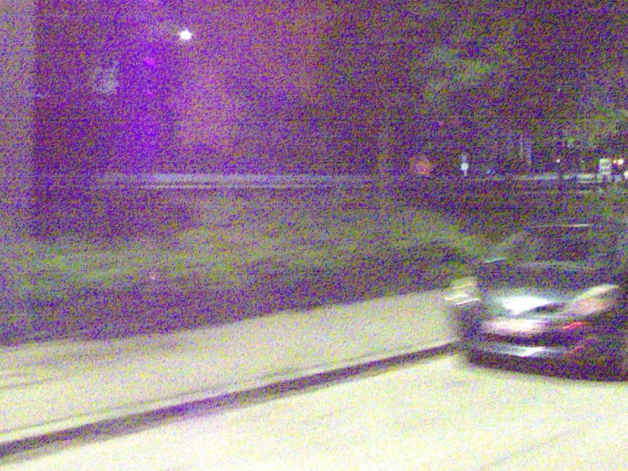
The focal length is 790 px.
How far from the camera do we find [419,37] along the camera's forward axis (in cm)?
1603

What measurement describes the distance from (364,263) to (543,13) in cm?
1333

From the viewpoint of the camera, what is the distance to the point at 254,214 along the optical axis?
49.6ft

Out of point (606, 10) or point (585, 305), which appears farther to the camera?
point (606, 10)

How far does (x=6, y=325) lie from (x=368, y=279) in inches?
284

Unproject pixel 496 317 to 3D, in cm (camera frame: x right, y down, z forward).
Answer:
(171, 75, 820)

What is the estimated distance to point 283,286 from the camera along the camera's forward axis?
39.5ft

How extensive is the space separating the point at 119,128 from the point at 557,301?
18903 millimetres

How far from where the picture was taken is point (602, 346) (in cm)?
794

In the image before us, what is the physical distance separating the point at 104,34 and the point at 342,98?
8.12 metres

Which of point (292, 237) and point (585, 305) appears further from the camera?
point (292, 237)

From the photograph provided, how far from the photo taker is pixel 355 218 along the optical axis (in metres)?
16.7

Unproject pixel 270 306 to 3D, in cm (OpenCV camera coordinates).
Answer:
(-61, 94, 1088)

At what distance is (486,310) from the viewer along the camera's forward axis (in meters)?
8.27

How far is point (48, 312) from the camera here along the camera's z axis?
8369 mm

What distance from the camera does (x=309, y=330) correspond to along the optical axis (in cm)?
927

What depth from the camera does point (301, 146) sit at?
2972 centimetres

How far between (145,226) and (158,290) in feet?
9.13

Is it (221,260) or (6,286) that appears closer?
(6,286)

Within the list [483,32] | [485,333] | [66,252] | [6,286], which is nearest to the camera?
[6,286]

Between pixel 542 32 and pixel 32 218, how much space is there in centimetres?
1957

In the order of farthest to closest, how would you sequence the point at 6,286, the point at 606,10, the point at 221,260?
the point at 606,10, the point at 221,260, the point at 6,286

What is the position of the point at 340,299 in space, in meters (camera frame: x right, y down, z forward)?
(0.35, 0.92, 12.15)
